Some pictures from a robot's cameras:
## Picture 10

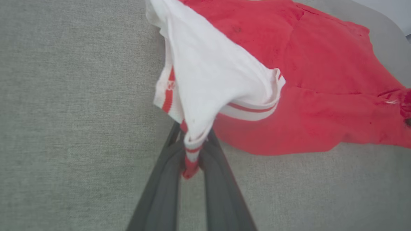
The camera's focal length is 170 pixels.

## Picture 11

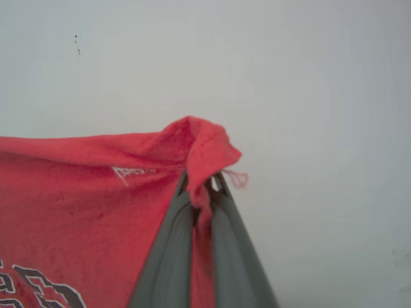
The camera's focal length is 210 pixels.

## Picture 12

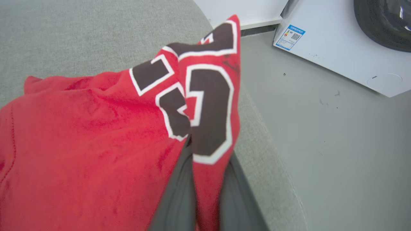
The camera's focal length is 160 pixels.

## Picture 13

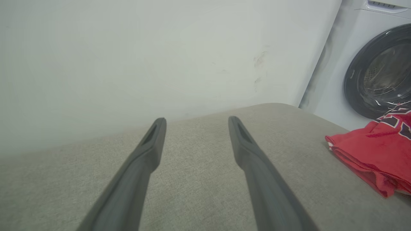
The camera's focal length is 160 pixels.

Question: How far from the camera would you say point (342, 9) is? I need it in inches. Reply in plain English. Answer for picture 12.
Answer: Somewhere near 21.6 inches.

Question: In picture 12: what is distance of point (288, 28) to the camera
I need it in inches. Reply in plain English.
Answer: It's roughly 27.3 inches from the lens.

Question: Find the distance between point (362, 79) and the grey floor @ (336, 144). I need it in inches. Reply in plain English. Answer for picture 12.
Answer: I get 13.8 inches.

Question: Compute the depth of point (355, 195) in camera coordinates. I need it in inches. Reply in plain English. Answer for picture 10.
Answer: Roughly 9.4 inches.

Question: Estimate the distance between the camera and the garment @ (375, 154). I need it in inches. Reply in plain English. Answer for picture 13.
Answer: Close to 10.1 inches.

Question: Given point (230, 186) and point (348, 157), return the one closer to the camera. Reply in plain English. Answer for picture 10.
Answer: Point (230, 186), it seems.

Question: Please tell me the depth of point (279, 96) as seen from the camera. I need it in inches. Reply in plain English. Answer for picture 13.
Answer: It's roughly 34.5 inches from the lens.

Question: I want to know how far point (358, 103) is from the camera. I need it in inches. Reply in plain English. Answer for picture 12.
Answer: 27.1 inches or so.

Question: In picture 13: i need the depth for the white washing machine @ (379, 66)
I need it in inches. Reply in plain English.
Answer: I'd say 30.6 inches.

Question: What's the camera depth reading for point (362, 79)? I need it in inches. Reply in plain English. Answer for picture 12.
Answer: The camera is 26.8 inches from point (362, 79).

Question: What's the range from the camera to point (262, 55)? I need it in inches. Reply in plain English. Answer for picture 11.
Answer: Approximately 13.8 inches.

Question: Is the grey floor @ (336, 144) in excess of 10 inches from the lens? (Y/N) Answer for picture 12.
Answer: Y.

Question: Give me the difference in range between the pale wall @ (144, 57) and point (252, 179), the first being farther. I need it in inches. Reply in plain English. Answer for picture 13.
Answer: Depth difference is 13.8 inches.

